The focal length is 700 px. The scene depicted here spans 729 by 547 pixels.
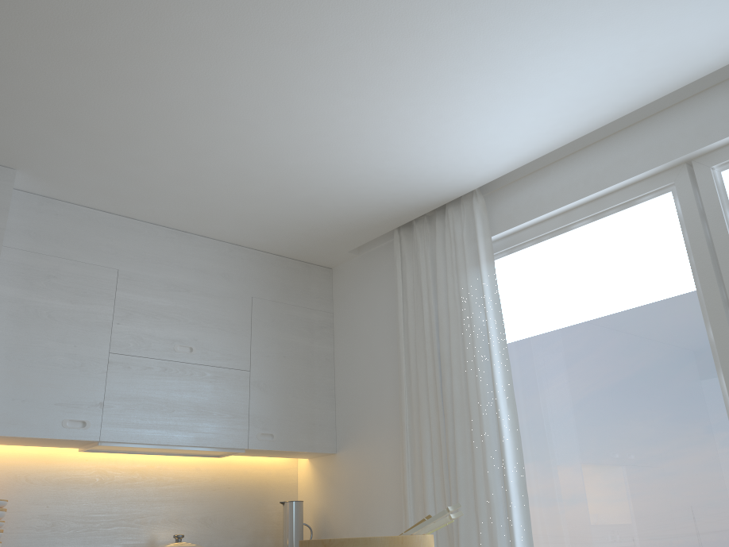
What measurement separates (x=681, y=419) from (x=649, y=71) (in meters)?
1.36

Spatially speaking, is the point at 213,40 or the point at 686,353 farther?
the point at 686,353

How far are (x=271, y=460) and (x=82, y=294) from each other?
62.4 inches

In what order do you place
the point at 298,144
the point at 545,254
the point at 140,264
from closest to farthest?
the point at 298,144 → the point at 545,254 → the point at 140,264

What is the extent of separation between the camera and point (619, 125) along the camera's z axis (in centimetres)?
311

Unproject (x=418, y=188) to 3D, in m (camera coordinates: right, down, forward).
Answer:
(0.28, -0.43, 3.56)

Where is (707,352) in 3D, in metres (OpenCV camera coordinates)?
(1.32, 0.30, 2.74)

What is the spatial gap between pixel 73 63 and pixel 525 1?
1618 millimetres

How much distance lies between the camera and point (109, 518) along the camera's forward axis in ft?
11.9

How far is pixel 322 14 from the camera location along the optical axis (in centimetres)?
232

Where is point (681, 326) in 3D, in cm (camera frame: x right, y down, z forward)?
(127, 21, 284)

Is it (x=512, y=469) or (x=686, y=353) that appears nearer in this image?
(x=686, y=353)

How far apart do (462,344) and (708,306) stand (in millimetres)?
1161

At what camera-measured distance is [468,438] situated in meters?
3.34

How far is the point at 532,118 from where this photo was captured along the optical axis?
118 inches

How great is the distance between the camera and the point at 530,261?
348 cm

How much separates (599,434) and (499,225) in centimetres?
111

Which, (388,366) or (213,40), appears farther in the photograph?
(388,366)

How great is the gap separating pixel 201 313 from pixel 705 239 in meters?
2.51

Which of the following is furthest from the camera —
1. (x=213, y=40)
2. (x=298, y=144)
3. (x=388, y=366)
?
(x=388, y=366)

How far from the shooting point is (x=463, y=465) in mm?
3317

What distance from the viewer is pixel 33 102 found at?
2.72m

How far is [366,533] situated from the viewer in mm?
3869
